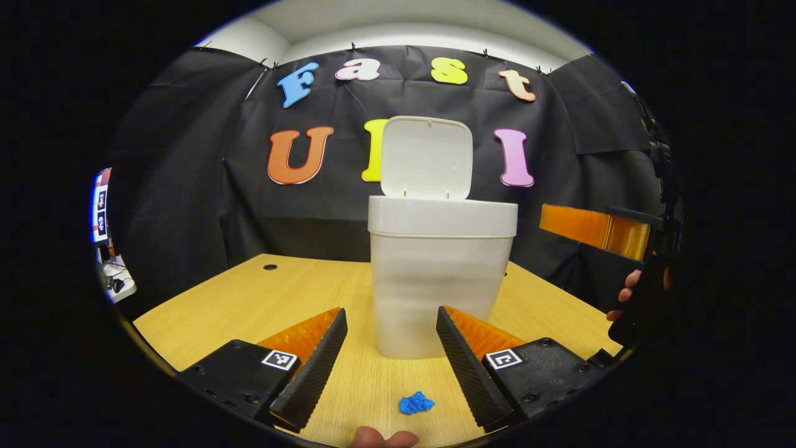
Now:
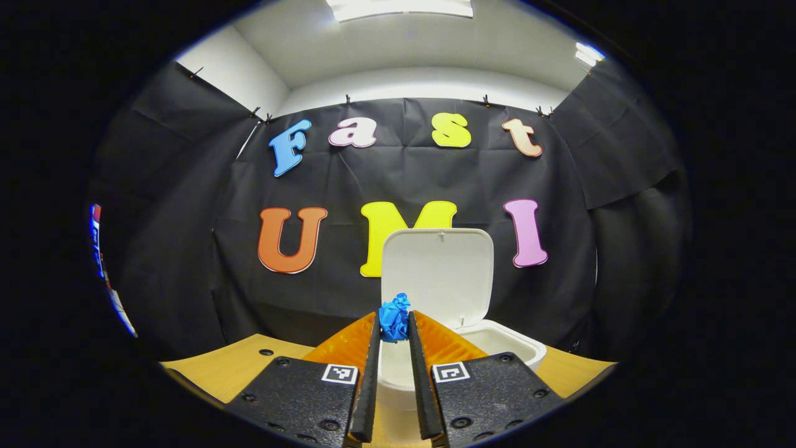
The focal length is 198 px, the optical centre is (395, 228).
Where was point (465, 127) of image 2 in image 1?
[462, 69]
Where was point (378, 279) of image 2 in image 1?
[378, 182]
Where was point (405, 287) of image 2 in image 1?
[396, 164]
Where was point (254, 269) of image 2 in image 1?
[262, 185]
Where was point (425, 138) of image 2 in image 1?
[425, 75]
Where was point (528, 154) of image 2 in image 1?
[521, 97]
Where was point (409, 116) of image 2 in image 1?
[411, 58]
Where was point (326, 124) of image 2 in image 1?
[332, 64]
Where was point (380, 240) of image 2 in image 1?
[379, 152]
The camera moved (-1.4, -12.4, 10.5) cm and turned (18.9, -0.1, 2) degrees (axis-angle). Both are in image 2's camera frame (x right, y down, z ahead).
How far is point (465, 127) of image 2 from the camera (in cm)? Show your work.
In image 1: (462, 69)
Lens distortion: too large to triangulate
Estimated depth ≈ 78.0 cm
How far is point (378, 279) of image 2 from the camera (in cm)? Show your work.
In image 1: (378, 182)
Lens distortion: too large to triangulate
Estimated depth ≈ 63.3 cm
